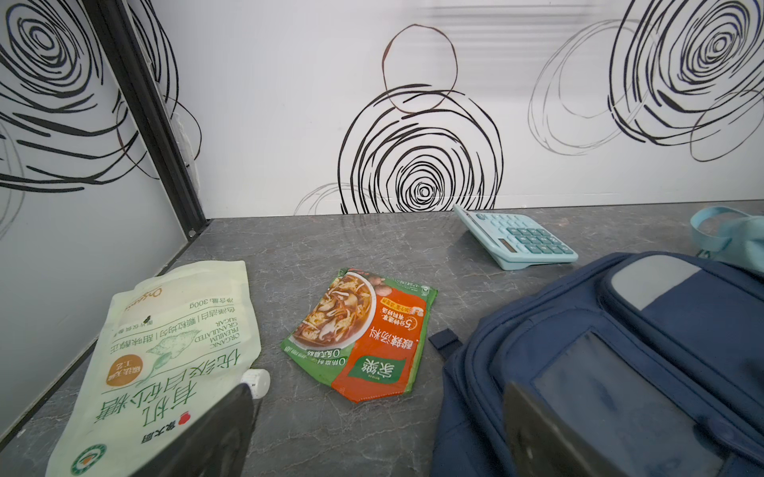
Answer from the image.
[request] If this photo were mirrored by mistake, on which side of the white sugar pouch seen at column 165, row 363 would the orange-green soup packet seen at column 363, row 330 appear, right or left?
[reply] left
[request] Pushing the orange-green soup packet seen at column 363, row 330 away from the white sugar pouch seen at column 165, row 363: right or left, camera view?
[reply] right
